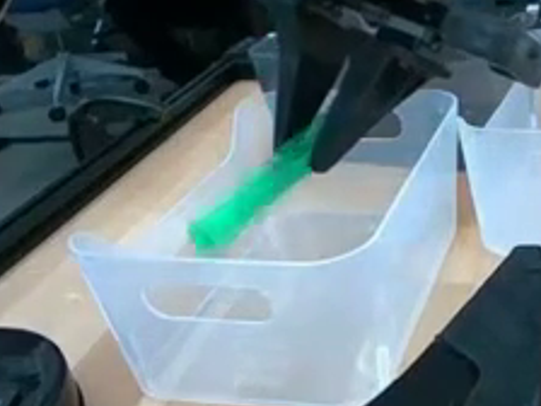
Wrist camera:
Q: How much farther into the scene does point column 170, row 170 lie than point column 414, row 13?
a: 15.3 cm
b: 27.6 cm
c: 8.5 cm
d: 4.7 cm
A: b: 27.6 cm
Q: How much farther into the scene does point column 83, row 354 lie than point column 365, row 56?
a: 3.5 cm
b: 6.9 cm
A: b: 6.9 cm
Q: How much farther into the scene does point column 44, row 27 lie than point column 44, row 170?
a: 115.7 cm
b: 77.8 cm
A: b: 77.8 cm
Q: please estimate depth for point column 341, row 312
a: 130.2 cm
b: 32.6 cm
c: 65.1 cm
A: b: 32.6 cm
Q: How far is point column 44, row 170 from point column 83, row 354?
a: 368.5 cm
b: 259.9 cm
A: b: 259.9 cm
